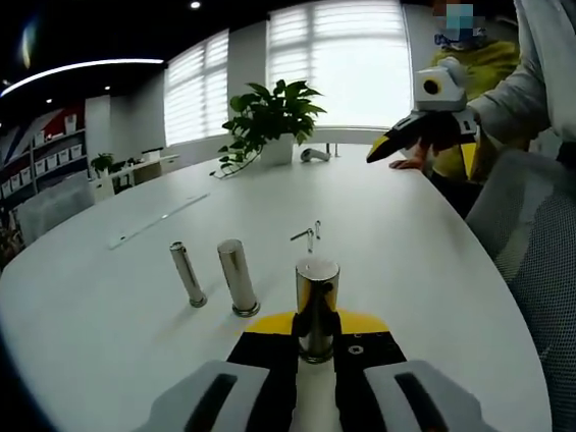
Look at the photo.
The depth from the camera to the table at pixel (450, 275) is 17.6 centimetres.
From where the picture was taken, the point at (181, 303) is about 18.2 centimetres away.
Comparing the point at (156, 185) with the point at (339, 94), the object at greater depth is the point at (339, 94).
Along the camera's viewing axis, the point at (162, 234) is 33.1 centimetres out.
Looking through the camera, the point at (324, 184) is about 53.6 centimetres away.
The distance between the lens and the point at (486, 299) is 13.0 centimetres.
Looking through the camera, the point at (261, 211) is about 39.4 centimetres away.
